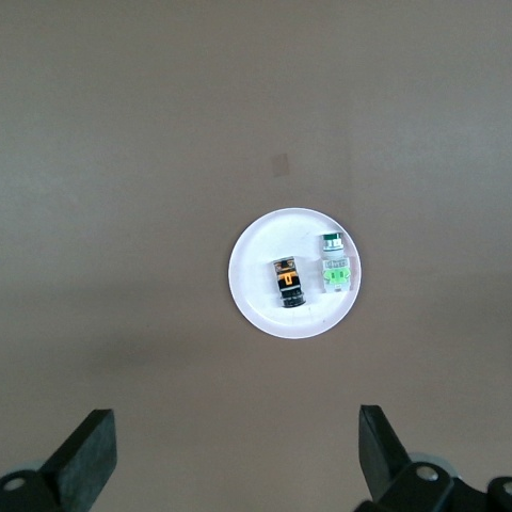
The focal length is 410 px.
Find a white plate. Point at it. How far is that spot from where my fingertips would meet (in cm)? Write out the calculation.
Where the fingertips would meet: pixel (239, 416), depth ≈ 16.4 cm
White plate: pixel (289, 232), depth ≈ 58.5 cm
Forward = object depth − fingertip depth = 58.5 − 16.4 = 42.1 cm
Right of the fingertips ≈ 4.4 cm
Down from the fingertips ≈ -10.3 cm
Straight-line distance = √(forward² + right² + down²) = √(42.1² + 4.4² + (-10.3)²) = 43.6 cm
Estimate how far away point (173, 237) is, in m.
0.589
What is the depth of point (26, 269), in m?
0.596
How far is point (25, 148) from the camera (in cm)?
57.5
